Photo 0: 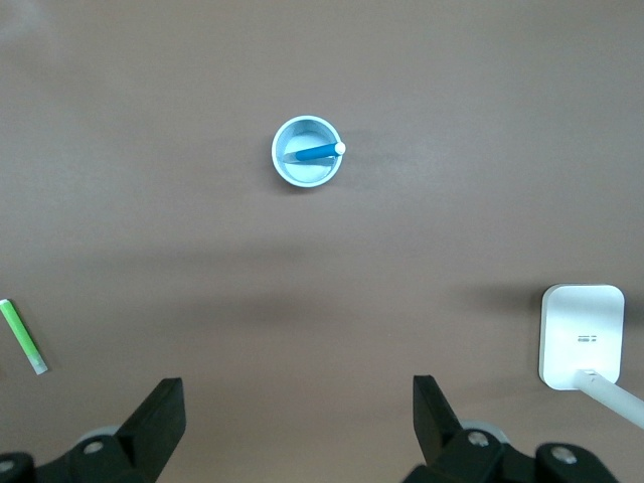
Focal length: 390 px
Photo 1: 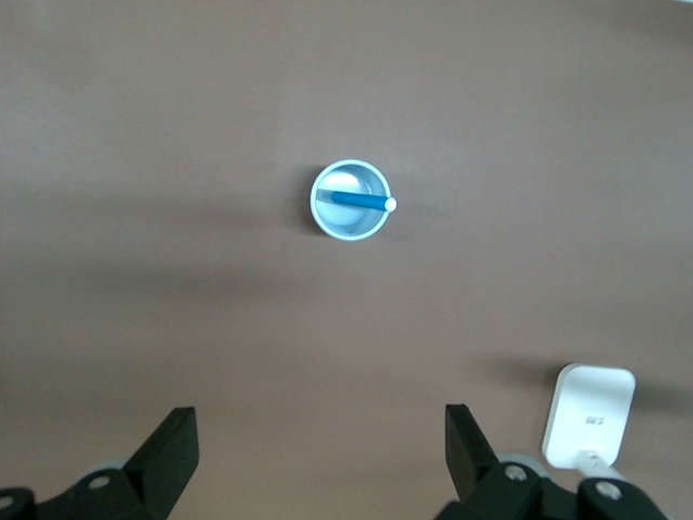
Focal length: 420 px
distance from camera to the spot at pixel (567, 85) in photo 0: 57.0 centimeters
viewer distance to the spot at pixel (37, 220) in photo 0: 60.3 centimeters
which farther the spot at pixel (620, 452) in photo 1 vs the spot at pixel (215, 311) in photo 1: the spot at pixel (620, 452) in photo 1
